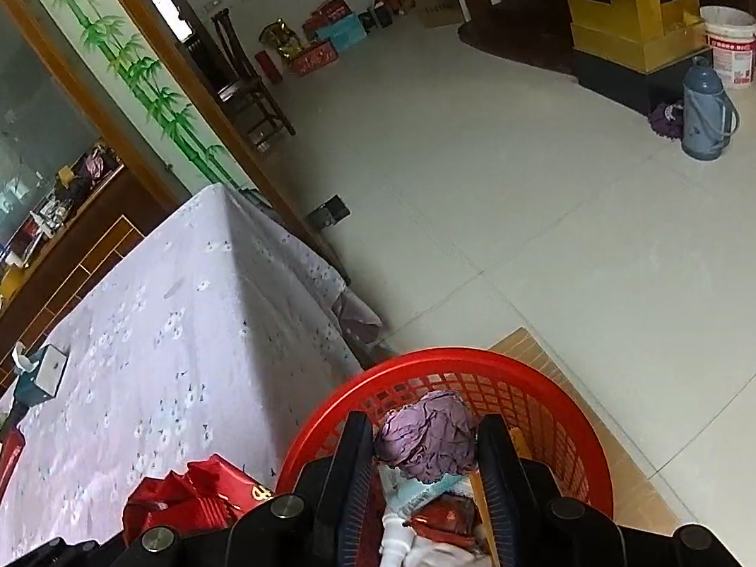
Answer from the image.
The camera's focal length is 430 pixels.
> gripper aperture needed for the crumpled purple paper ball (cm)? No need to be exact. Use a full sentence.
The physical width of the crumpled purple paper ball comes out to 3cm.
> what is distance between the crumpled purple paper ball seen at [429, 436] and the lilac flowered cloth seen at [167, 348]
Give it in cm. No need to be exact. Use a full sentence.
The crumpled purple paper ball and the lilac flowered cloth sit about 47cm from each other.
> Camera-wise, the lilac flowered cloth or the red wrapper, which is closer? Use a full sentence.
Checking the lilac flowered cloth against the red wrapper, the one with less depth is the red wrapper.
